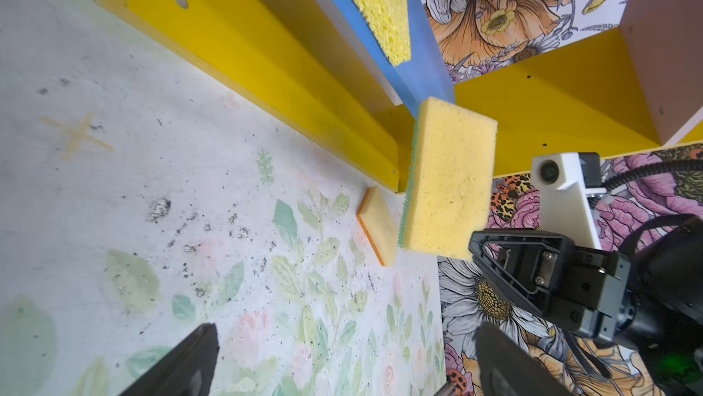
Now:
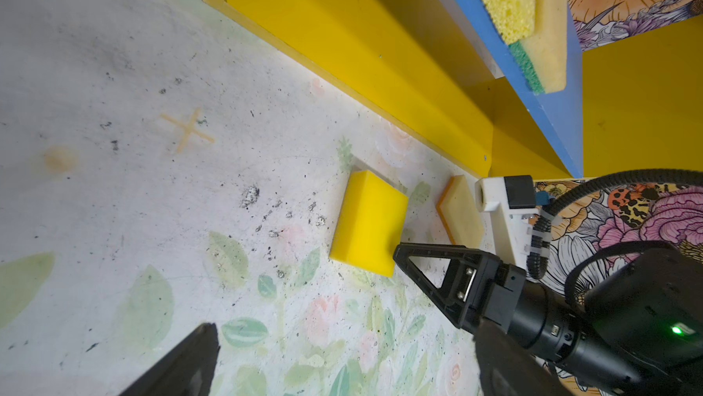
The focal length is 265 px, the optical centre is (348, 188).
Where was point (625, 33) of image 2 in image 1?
[479, 74]
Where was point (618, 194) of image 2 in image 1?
[493, 196]
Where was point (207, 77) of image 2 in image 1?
[103, 82]
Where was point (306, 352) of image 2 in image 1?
[233, 377]
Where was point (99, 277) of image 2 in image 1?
out of view
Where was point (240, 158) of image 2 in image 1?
[146, 168]
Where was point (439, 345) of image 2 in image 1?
[372, 349]
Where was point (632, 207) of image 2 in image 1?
[503, 205]
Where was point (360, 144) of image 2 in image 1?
[279, 157]
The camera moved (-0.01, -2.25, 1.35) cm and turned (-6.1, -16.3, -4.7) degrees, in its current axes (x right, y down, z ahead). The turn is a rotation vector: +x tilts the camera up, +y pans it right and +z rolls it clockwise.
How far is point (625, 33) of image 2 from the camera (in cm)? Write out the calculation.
In image 1: (479, 74)
Lens distortion: small, but non-square pixels can throw off triangulation
Estimated depth ≈ 55.0 cm
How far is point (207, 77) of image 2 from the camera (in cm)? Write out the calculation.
In image 1: (103, 82)
Lens distortion: small, but non-square pixels can throw off triangulation
Estimated depth ≈ 18.6 cm
